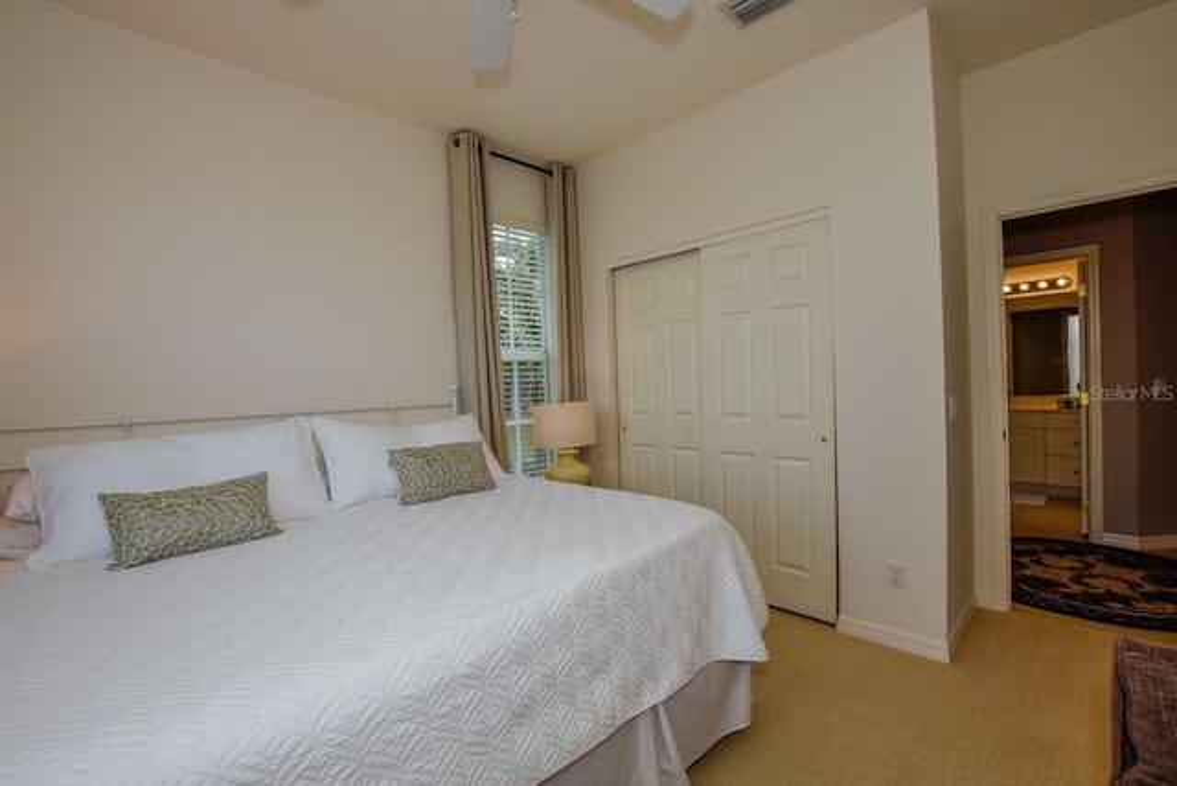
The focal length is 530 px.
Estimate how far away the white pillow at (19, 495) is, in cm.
173.6
